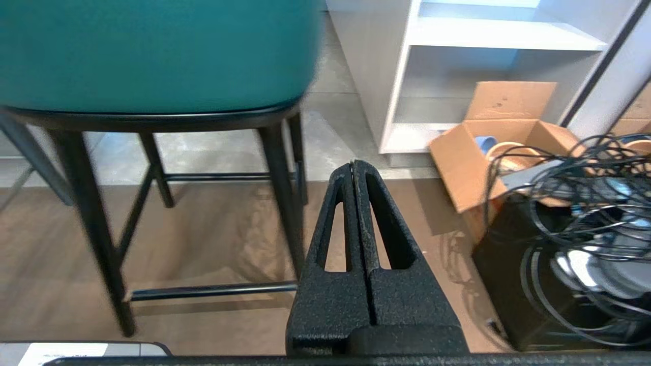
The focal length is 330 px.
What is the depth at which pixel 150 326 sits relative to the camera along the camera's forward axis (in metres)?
0.72

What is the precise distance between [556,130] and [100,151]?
1479mm

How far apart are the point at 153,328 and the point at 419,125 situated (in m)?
0.97

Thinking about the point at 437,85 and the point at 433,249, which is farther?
the point at 437,85

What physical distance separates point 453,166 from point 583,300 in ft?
1.44

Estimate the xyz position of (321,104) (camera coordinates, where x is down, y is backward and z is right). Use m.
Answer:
(-0.347, -1.440, -0.019)

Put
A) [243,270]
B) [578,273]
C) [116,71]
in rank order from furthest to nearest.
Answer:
[243,270] > [578,273] > [116,71]

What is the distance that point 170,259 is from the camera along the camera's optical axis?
840 millimetres

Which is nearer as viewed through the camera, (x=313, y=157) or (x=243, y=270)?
(x=243, y=270)

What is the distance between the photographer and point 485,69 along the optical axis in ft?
4.09

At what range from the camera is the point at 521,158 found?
97.5 cm

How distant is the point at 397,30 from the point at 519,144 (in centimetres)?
48.0

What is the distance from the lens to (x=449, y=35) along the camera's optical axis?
2.727 ft

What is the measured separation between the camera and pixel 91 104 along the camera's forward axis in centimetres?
33.0

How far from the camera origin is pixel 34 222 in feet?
2.94

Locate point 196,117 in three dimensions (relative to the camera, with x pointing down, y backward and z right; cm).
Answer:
(-7.2, -35.7, -14.1)

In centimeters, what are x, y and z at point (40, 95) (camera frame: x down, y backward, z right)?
(-8.7, -32.1, -28.0)

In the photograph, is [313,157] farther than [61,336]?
Yes

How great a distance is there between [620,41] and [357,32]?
84.2 centimetres

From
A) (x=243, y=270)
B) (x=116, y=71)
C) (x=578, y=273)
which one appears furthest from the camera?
(x=243, y=270)

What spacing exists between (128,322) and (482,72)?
4.472 ft

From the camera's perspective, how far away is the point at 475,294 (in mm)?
824

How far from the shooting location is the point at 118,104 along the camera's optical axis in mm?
332
